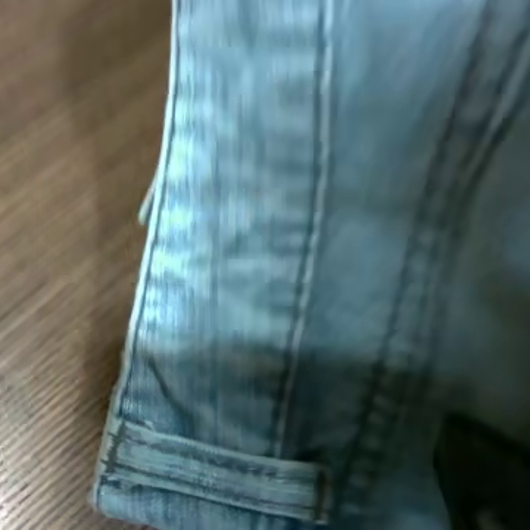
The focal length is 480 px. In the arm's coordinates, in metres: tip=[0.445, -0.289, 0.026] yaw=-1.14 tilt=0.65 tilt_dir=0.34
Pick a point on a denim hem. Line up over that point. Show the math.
Denim hem: pixel (270, 486)
Spot straight below the gripper: (208, 418)
Gap right in the image ≈ 0.016 m
Gap up in the image ≈ -0.016 m
Image right, in the arm's axes = (cos(yaw), sin(yaw)) = (cos(-1.14), sin(-1.14)) = (0.418, -0.909)
Image up, in the arm's axes = (-sin(yaw), cos(yaw)) = (0.909, 0.418)
Move = gap right * image right + gap up * image up = 0.016 * (0.418, -0.909) + (-0.016) * (0.909, 0.418) = (-0.008, -0.021) m
New position = tip + move = (0.445, -0.289) + (-0.008, -0.021) = (0.437, -0.310) m
Length of the move = sqrt((-0.008)^2 + (-0.021)^2) = 0.022 m
Lined up already (within 0.02 m)? 0.022 >= 0.02, so no
